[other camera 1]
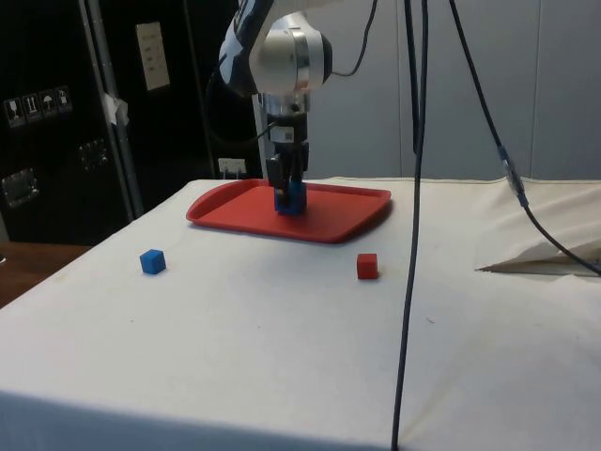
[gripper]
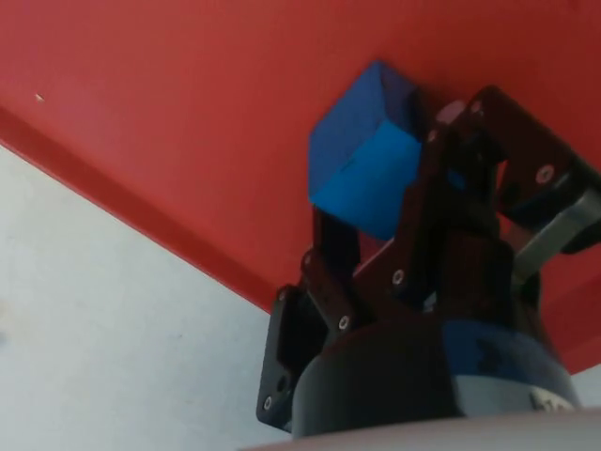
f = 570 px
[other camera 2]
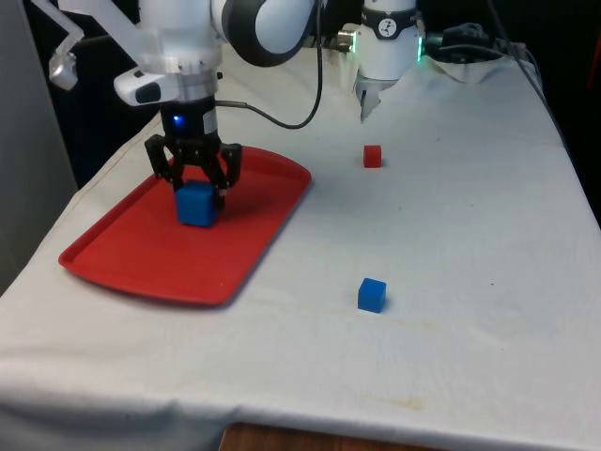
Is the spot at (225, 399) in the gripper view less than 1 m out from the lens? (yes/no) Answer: Yes.
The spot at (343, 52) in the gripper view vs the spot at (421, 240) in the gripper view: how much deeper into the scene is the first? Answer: Something like 0.087 m.
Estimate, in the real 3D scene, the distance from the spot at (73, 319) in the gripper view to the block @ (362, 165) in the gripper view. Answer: Around 0.249 m, point to point.
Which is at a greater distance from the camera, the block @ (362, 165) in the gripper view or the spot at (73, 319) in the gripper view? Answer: Farther: the spot at (73, 319) in the gripper view
